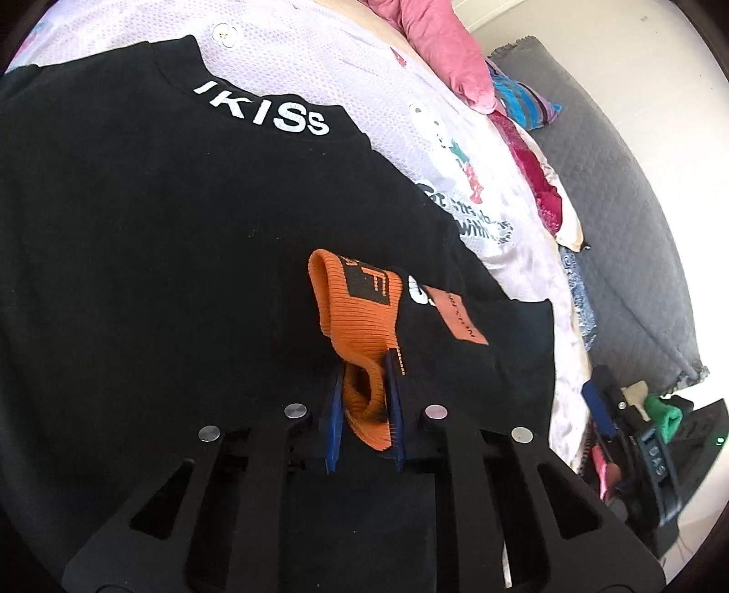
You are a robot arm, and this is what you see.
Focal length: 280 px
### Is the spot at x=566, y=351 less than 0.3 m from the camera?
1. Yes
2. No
2.

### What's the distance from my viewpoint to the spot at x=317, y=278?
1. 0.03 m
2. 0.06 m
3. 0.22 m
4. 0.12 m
4.

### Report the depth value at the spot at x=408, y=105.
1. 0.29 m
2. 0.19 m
1.

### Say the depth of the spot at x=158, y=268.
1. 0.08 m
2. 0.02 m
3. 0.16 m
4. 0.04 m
1.

